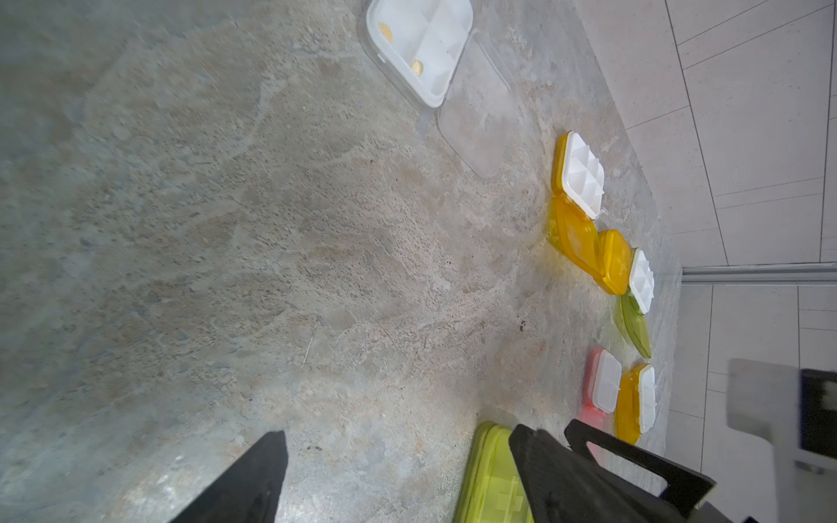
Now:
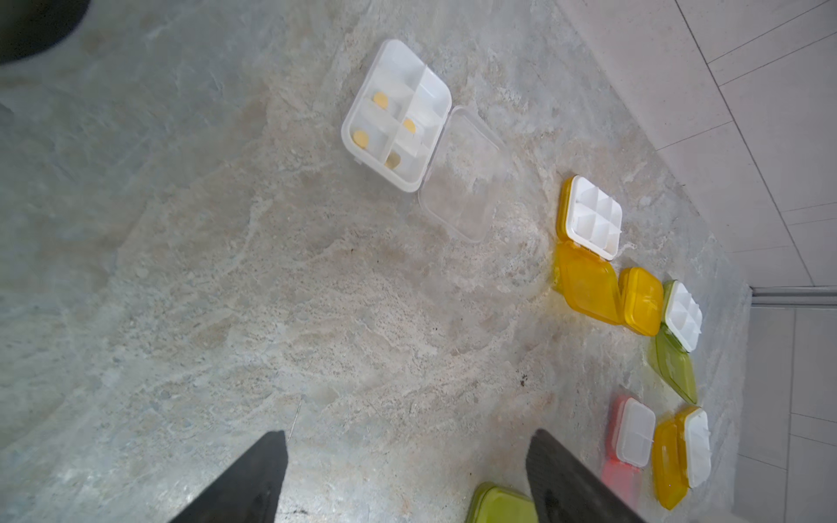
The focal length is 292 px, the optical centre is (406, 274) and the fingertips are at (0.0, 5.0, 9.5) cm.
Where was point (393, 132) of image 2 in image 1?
[420, 34]
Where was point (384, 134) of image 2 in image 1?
[407, 37]
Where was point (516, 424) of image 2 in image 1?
[515, 368]
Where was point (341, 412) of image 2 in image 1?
[358, 340]
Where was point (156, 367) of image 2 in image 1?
[141, 260]
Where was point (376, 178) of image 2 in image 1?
[398, 84]
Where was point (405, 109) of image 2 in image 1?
[433, 11]
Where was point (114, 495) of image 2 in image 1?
[83, 420]
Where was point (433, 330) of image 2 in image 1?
[447, 263]
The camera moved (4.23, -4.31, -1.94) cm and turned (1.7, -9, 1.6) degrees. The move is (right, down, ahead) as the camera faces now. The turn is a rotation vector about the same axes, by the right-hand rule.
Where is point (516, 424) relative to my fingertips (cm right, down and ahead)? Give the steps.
Same point in image 1: (515, 368)
Lens distortion: small
With the camera's turn undone = (515, 368) rotated by (-1.7, 9, -1.6) degrees = (576, 381)
Disparity in x = 576 − 516 = 60 px
Pixels from centre = 576 − 406 = 170 px
Depth = (focal length × move right − pixels from centre × move ahead) ÷ disparity = (292 × 4.23 − 170 × (-1.94)) ÷ 60 = (1235.16 − (-329.8)) ÷ 60 = 1564.96 ÷ 60 = 26.1 cm
Right of the camera ≈ 9.9 cm
Down from the camera ≈ 12.6 cm
From the fingertips = (right, down, depth) − fingertips = (9.9, 12.6, 26.1) − (0.0, 5.0, 9.5) = (9.9, 7.6, 16.6) cm
Between the fingers? no
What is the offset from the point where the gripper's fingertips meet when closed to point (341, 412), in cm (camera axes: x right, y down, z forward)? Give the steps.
Same point in image 1: (358, 340)
Lens distortion: small
With the camera's turn undone = (358, 340) rotated by (-1.7, 9, -1.6) degrees = (406, 349)
Disparity in x = 406 − 341 = 65 px
Pixels from centre = 406 − 406 = 0 px
Depth = (focal length × move right − pixels from centre × move ahead) ÷ disparity = (292 × 4.23 − 0 × (-1.94)) ÷ 65 = (1235.16 − 0) ÷ 65 = 1235.16 ÷ 65 = 19.0 cm
Right of the camera ≈ -4.2 cm
Down from the camera ≈ 8.4 cm
From the fingertips = (right, down, depth) − fingertips = (-4.2, 8.4, 19.0) − (0.0, 5.0, 9.5) = (-4.2, 3.4, 9.5) cm
Between the fingers? no
